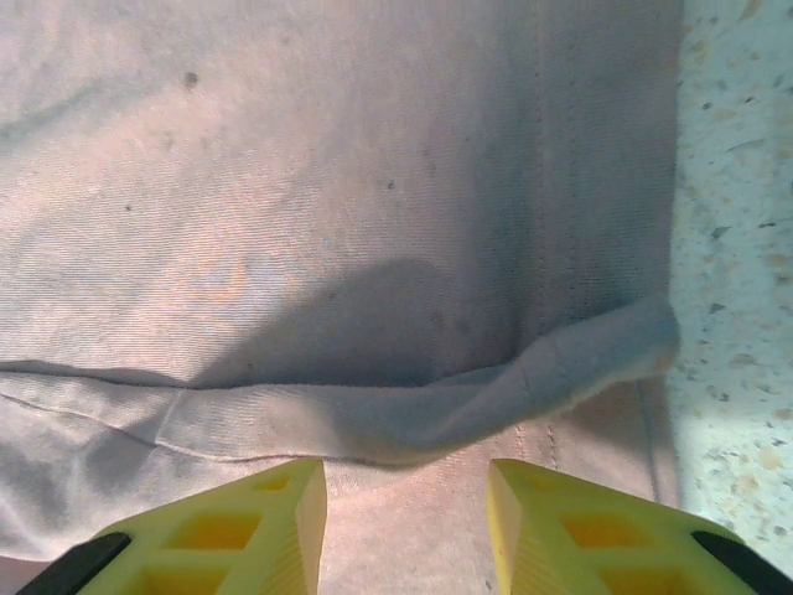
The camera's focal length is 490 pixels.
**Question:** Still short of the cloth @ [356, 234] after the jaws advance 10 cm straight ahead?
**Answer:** no

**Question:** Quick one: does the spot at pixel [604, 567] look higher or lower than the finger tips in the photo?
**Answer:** lower

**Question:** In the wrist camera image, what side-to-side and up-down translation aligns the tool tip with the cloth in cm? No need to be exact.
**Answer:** left 1 cm and up 3 cm

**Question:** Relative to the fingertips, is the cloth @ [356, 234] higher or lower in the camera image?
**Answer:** higher

